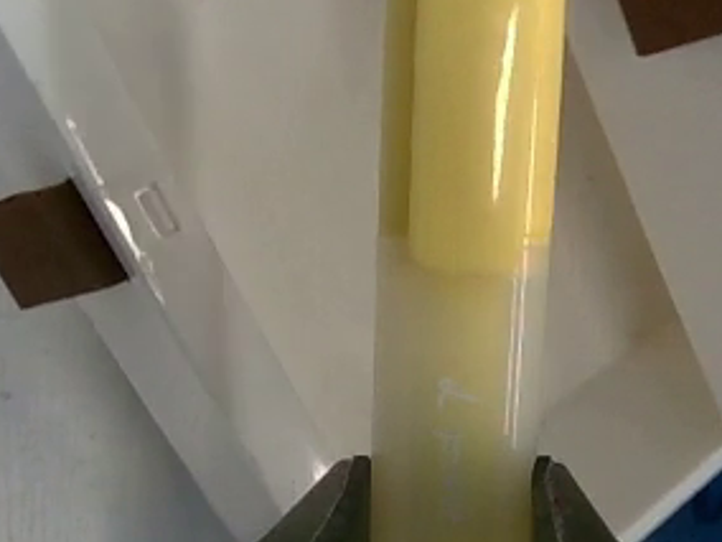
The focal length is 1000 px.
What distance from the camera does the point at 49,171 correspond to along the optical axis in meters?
0.18

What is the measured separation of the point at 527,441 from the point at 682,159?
86 mm

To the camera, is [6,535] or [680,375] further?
[6,535]

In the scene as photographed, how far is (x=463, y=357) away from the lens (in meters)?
0.13

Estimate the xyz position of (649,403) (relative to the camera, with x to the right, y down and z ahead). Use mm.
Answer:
(80, 36, 266)

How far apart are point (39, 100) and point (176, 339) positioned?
4.2 centimetres

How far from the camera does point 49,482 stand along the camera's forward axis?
0.31 meters

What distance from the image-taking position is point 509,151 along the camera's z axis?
0.13 metres

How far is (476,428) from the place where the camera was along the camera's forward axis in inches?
5.17

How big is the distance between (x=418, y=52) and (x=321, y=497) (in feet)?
0.18

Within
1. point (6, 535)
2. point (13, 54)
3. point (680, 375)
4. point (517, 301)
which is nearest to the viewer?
point (517, 301)

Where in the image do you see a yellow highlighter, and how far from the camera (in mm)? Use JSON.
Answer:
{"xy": [456, 380], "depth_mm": 130}

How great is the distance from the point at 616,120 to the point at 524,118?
0.09 m

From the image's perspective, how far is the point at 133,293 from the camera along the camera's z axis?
17.5 cm

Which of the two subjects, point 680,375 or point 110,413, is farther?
point 110,413

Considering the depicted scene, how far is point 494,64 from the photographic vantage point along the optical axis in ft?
0.41

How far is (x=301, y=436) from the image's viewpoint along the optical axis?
0.18 metres

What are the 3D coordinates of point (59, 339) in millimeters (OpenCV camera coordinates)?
(-88, 21, 306)
